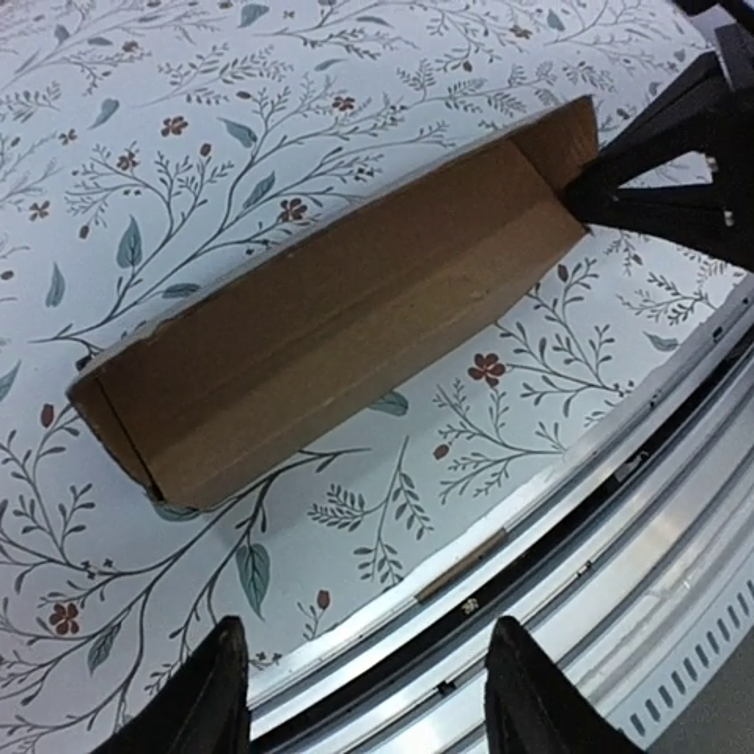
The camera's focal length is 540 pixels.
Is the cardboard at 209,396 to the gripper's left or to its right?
Left
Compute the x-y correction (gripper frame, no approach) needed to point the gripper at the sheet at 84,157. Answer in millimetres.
168 millimetres to the left / 87 millimetres up
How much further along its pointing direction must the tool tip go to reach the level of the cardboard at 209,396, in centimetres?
7 centimetres
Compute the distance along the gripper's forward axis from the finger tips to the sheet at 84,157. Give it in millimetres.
233 millimetres
